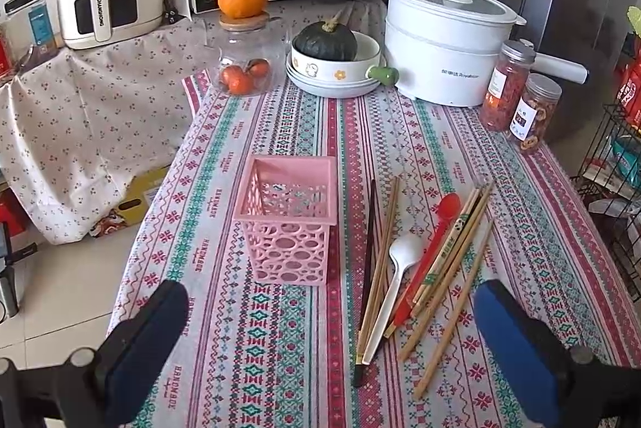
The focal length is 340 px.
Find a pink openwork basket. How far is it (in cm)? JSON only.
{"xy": [288, 226], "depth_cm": 25.7}
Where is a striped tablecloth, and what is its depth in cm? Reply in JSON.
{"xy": [279, 421], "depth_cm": 21.8}
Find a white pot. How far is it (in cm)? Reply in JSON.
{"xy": [443, 53], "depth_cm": 47.1}
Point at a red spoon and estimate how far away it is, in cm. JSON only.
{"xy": [429, 254], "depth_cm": 33.1}
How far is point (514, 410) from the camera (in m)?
0.21
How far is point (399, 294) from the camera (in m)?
0.31
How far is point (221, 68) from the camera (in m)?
0.52
